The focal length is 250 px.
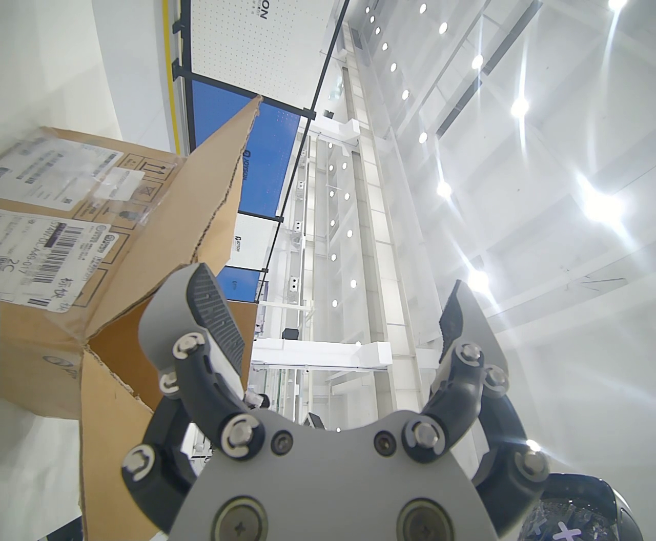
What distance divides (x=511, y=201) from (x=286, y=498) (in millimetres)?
5190

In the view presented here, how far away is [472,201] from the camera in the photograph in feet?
15.643

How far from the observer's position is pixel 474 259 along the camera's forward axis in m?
4.662

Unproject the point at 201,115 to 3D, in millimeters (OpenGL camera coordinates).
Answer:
(-1224, 1418, -2149)

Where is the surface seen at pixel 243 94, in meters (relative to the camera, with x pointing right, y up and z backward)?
(-0.792, 1.514, -2.029)

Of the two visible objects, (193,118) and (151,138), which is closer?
(151,138)

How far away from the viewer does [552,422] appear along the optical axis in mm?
2992

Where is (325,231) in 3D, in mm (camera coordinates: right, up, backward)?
(-301, 1270, -7863)

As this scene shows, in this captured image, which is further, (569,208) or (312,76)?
(569,208)

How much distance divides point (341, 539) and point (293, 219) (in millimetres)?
7578

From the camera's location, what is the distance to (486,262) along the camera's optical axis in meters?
4.532

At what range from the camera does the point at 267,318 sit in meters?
6.838

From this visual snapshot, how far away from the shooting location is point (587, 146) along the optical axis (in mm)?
2896

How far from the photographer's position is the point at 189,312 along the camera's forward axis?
0.282 feet

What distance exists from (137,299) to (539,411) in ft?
15.111

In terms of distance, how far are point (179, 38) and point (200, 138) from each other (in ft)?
2.620

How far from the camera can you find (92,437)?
0.451 ft

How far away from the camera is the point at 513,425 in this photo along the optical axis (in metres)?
0.068

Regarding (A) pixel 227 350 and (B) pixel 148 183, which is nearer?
(A) pixel 227 350

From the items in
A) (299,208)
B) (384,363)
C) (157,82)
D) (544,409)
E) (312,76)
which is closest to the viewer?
(157,82)

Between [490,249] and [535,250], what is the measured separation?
0.811m

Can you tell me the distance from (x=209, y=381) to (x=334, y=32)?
2398mm

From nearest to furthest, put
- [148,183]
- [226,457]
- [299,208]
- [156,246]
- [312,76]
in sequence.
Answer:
[226,457]
[156,246]
[148,183]
[312,76]
[299,208]
